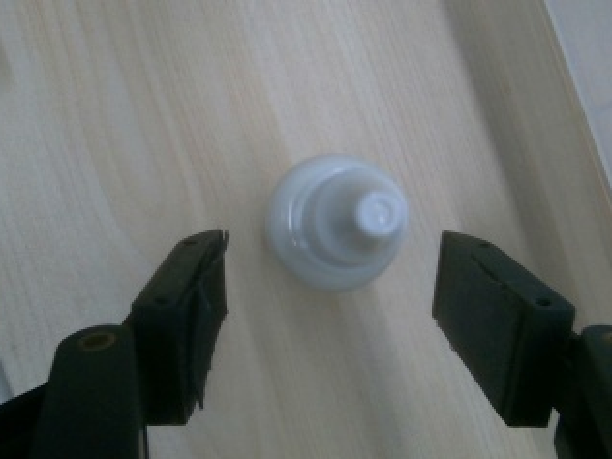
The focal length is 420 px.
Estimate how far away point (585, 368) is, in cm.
6.4
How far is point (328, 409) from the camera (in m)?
0.142
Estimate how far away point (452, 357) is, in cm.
14.4
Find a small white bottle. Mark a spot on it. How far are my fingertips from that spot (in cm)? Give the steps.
Where the fingertips would meet: pixel (324, 256), depth ≈ 11.2 cm
Small white bottle: pixel (339, 210), depth ≈ 14.2 cm
Ahead = object depth - fingertip depth = 14.2 - 11.2 = 3.0 cm
Right of the fingertips ≈ 0.7 cm
Down from the fingertips ≈ -1.4 cm
Straight-line distance = sqrt(ahead^2 + right^2 + down^2) = sqrt(3.0^2 + 0.7^2 + (-1.4)^2) = 3.4 cm
